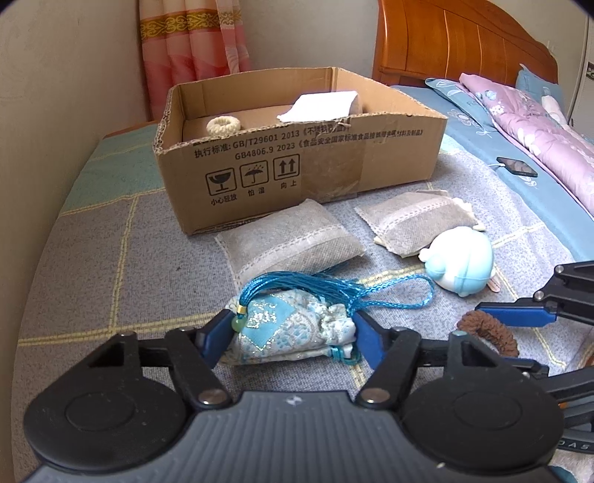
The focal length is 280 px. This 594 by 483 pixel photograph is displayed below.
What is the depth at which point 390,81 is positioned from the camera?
1026 millimetres

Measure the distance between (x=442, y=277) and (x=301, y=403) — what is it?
0.480ft

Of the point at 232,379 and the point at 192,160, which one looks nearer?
the point at 232,379

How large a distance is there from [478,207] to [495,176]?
0.286 feet

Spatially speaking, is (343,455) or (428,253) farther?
(428,253)

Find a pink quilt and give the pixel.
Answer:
(538, 138)

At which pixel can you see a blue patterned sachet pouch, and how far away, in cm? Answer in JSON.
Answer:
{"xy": [293, 327], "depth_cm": 13.8}

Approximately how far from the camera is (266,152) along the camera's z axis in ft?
0.604

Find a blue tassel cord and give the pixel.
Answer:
(334,290)

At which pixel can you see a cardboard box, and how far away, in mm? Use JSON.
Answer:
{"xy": [297, 164], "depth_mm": 201}

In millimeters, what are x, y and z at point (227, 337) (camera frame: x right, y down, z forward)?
(-32, 42, 125)

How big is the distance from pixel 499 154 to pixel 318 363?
0.855 meters

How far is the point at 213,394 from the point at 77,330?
0.550ft

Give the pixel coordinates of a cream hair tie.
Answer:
[223,126]

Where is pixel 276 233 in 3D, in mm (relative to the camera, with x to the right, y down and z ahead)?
(-12, -11, 193)

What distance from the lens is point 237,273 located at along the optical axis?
187 mm

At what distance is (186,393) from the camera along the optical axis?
0.199ft

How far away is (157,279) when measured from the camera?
0.186 m

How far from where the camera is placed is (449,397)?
52 millimetres

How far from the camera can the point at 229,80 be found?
0.341m

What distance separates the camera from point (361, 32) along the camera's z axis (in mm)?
988

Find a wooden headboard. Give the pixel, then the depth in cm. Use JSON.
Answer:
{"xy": [464, 41], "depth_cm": 91.0}

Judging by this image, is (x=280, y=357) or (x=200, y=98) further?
(x=200, y=98)
